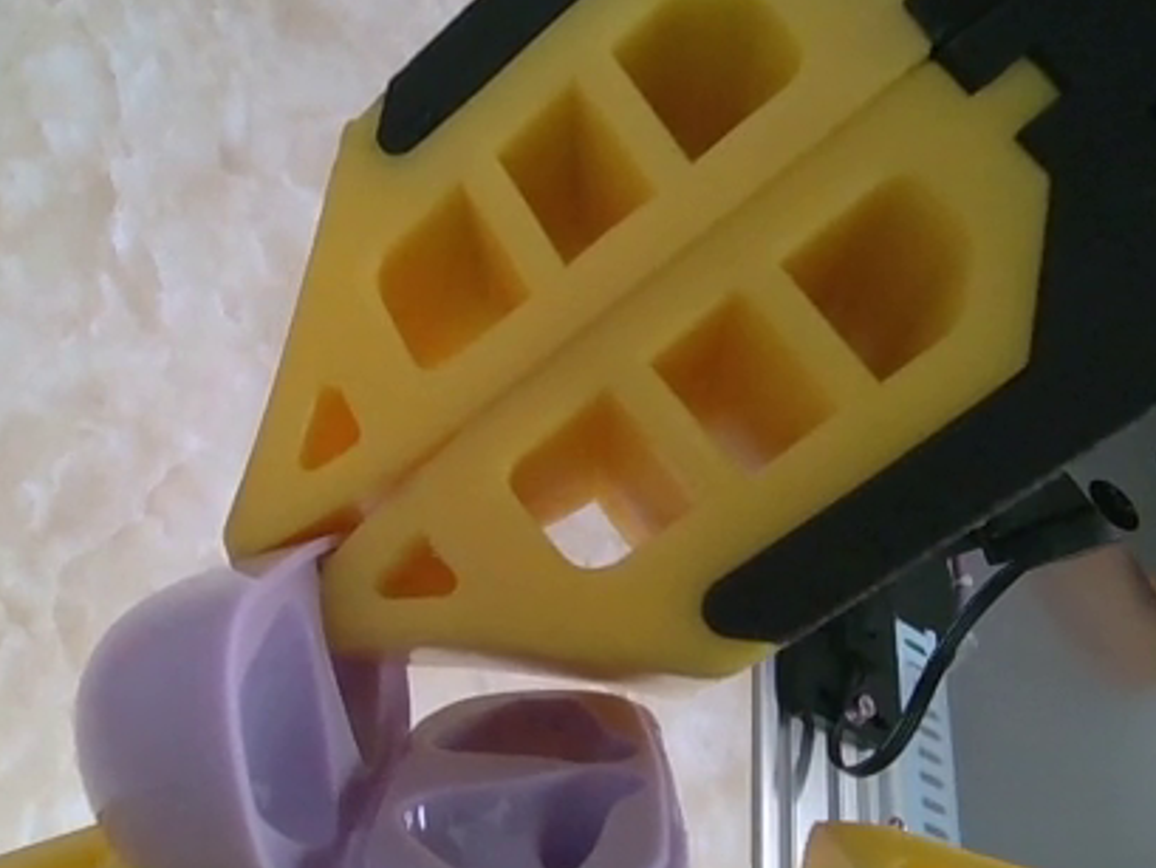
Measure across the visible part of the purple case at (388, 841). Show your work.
Actual size ~ 3.5 cm
Endpoints: (111, 841), (685, 841)
Size in pixels = 685 - 111 = 574 px
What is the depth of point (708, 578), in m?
0.074
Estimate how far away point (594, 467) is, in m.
0.088
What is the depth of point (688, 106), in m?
0.085
